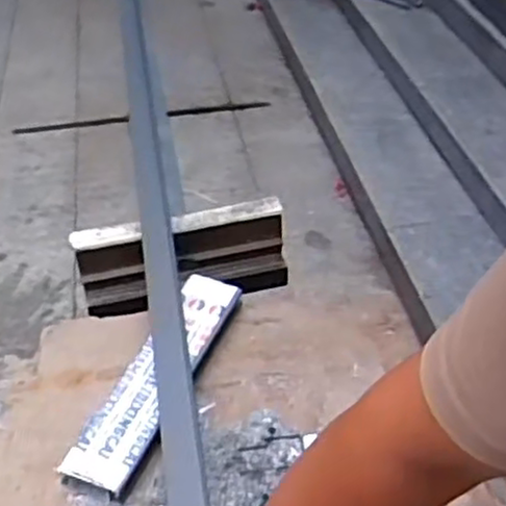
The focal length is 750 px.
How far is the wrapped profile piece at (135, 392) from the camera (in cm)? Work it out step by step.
Endpoints: (220, 281), (85, 484)
True size ≈ 30.6 cm
Size in the image = sqrt((220 - 85)^2 + (484 - 281)^2) = 244 px
Distance = focal length * true size / size in the image = 750 * 30.6 / 244 = 94.1 cm
